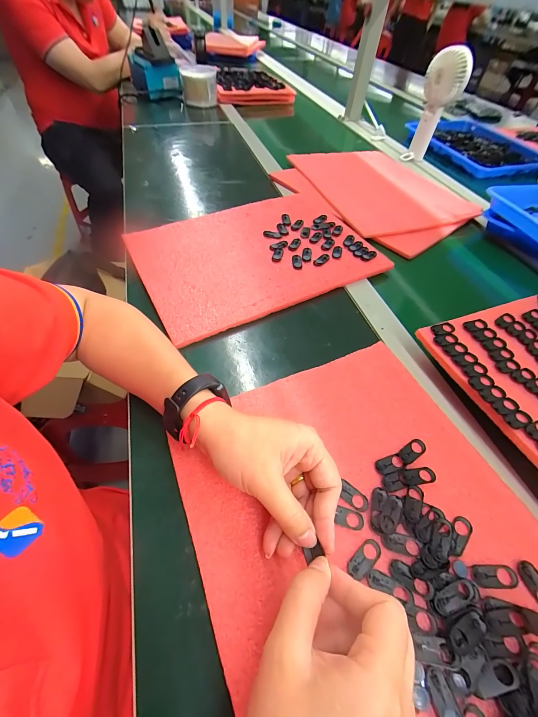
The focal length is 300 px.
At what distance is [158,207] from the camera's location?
587 millimetres

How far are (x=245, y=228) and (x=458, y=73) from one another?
0.57 metres

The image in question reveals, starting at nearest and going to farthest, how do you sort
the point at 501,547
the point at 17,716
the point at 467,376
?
the point at 17,716 < the point at 501,547 < the point at 467,376

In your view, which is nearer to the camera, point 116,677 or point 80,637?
point 80,637

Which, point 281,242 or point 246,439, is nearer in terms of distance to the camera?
point 246,439

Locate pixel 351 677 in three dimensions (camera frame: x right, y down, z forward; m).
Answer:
(0.037, 0.146, 0.135)

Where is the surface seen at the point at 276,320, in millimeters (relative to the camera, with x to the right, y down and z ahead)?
(10, -51, 394)

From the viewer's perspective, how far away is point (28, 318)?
23.0 centimetres

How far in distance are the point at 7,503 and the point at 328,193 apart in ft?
2.11

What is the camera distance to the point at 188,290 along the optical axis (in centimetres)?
40.1

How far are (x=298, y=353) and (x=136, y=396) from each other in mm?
181

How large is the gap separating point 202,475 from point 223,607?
3.65 inches

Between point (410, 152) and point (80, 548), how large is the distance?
98.2 centimetres

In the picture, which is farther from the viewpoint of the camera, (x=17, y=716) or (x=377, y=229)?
(x=377, y=229)

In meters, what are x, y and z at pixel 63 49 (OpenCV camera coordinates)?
(-0.728, -1.096, 1.049)

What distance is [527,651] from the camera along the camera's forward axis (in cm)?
19.5

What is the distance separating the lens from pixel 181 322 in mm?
364

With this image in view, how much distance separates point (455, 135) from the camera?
901 millimetres

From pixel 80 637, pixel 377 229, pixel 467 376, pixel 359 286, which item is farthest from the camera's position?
pixel 377 229

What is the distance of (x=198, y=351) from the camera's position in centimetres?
35.2

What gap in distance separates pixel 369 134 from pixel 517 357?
891mm

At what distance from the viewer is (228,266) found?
43.3 centimetres

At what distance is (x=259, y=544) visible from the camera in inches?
9.05
